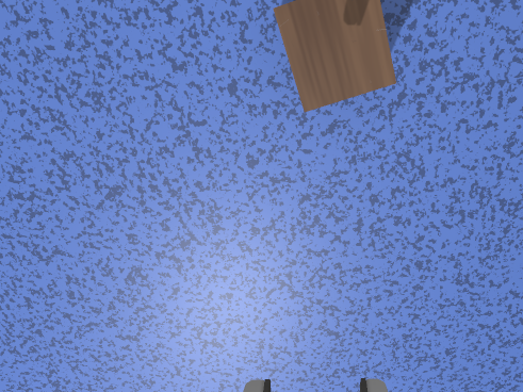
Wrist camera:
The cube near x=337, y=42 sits 14.9 centimetres from the gripper's fingertips.
